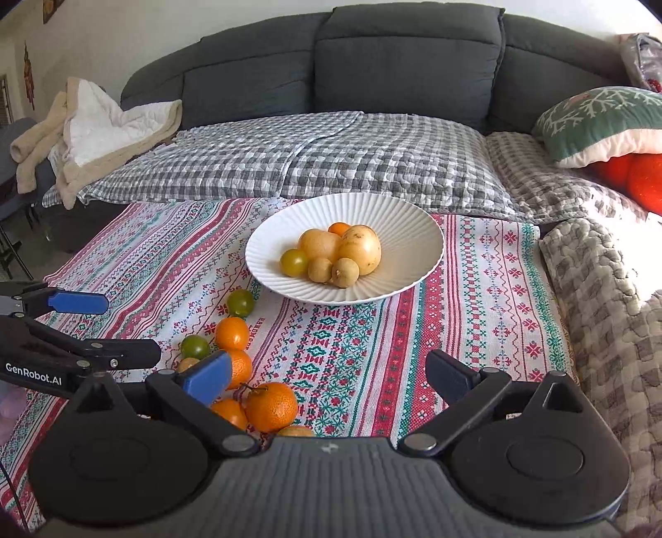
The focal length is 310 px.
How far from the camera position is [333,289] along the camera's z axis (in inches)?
11.39

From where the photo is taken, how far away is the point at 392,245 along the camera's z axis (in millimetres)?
345

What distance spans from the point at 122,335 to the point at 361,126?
2.232 ft

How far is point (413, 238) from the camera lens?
1.092 ft

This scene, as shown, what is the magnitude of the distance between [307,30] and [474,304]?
1064mm

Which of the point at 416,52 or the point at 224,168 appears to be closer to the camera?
the point at 224,168

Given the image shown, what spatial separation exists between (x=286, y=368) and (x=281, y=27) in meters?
1.157

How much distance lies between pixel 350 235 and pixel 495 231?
188mm

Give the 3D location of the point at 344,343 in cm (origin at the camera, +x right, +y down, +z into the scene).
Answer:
(1.4, 5.4, 26.6)

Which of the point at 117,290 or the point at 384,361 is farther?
the point at 117,290

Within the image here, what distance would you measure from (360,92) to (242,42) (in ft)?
1.825

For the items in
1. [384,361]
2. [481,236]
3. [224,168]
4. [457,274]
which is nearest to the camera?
[384,361]

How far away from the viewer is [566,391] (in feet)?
0.216

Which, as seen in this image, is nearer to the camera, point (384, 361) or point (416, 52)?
point (384, 361)

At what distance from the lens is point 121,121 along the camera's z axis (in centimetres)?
106.1

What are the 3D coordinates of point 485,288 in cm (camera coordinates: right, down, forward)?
(16.3, 0.7, 29.2)

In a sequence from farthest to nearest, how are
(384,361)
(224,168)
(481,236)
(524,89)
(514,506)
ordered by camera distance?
1. (524,89)
2. (224,168)
3. (481,236)
4. (384,361)
5. (514,506)

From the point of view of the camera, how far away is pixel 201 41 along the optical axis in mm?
968

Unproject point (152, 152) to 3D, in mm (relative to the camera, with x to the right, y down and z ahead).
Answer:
(-605, -444, 867)

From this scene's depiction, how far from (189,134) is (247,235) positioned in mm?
804

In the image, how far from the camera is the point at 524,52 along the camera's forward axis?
1.823ft

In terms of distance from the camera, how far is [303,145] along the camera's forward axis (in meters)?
0.518

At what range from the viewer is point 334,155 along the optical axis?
48.9cm
